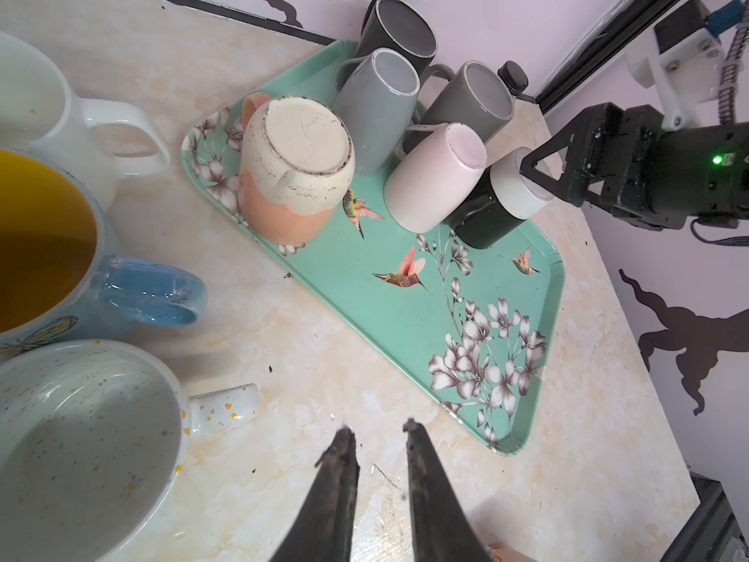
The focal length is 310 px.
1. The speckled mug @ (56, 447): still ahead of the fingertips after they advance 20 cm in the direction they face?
no
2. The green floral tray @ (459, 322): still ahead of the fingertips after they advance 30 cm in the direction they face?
no
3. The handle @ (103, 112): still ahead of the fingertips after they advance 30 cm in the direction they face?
no
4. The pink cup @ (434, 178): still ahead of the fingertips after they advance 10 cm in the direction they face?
yes
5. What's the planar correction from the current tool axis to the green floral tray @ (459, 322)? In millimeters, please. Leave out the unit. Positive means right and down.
[99, 132]
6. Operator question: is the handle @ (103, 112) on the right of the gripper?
no
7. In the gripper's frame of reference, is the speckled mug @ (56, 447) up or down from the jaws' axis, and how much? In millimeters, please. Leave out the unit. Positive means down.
94
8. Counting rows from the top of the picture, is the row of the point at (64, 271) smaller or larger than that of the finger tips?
smaller
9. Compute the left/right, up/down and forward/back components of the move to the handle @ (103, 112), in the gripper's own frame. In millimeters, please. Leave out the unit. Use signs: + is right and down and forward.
[-170, -81, 156]
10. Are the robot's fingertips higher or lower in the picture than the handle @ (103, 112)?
lower
